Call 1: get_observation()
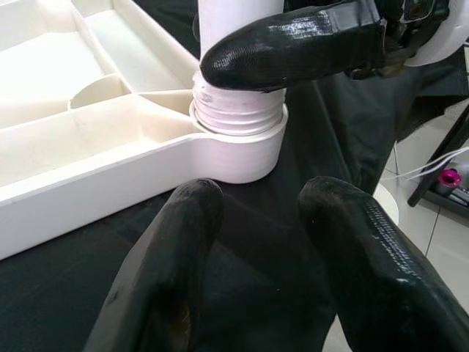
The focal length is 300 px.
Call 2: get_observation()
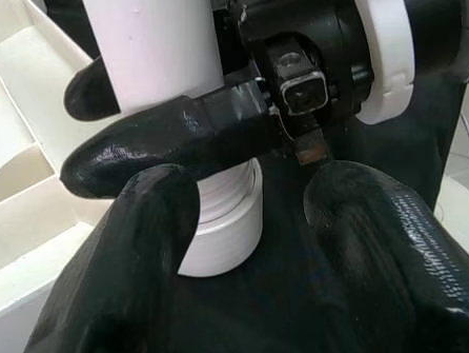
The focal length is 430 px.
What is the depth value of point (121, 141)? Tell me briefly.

It's about 11.6 cm away.

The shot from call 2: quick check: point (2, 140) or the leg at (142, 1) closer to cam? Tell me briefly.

The leg at (142, 1) is nearer.

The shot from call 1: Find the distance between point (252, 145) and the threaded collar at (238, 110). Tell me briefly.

It's about 1.9 cm.

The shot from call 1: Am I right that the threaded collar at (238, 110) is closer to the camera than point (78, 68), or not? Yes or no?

Yes

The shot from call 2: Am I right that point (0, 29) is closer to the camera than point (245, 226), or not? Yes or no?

No

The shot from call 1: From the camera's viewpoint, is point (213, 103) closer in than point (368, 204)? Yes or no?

No

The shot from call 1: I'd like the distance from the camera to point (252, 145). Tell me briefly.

It's 15.0 cm away.

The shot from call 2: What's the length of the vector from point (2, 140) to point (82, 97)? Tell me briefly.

Around 12.4 cm, point to point.

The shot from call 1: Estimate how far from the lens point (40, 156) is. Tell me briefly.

It's 15.8 cm away.

